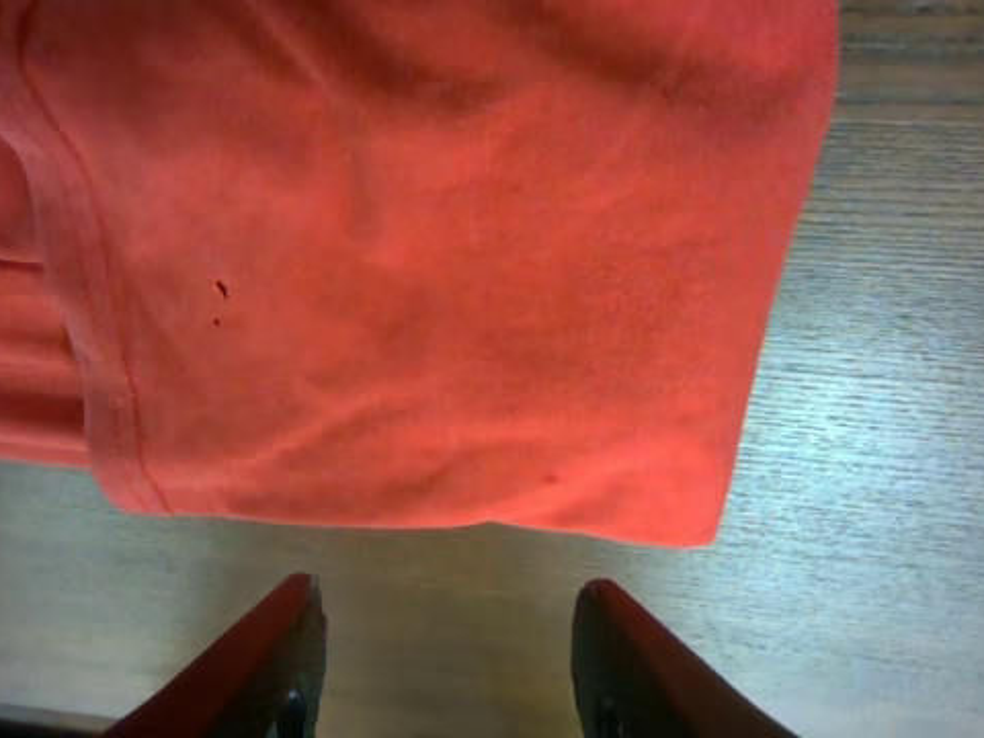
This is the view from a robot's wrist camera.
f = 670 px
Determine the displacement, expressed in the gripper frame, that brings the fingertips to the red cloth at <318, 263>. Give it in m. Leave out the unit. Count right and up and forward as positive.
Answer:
[-0.034, 0.023, 0.099]
